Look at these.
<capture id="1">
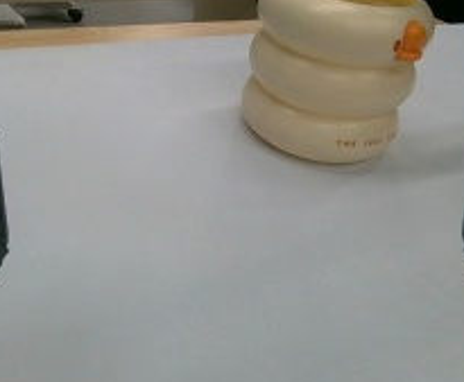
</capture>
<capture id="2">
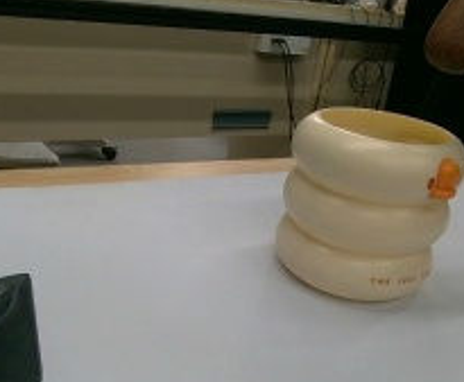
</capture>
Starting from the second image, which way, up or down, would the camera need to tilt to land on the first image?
Down
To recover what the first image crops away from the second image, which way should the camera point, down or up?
Up
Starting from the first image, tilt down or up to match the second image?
Up
